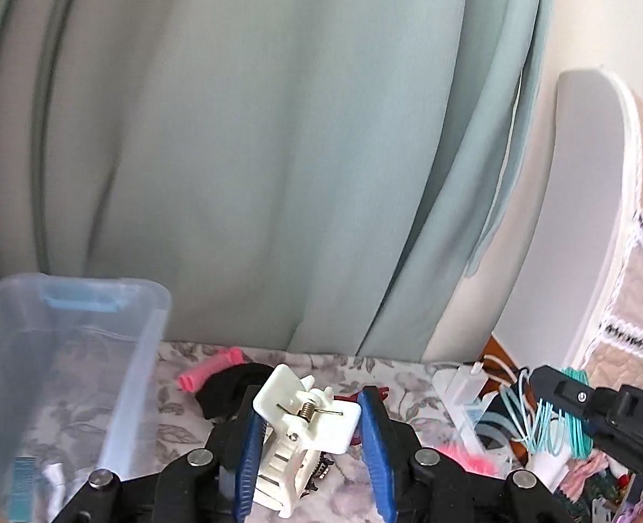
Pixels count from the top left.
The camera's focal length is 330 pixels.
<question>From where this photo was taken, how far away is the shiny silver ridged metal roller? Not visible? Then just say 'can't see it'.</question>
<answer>can't see it</answer>
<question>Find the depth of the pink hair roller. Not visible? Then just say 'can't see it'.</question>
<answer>about 35.3 centimetres</answer>
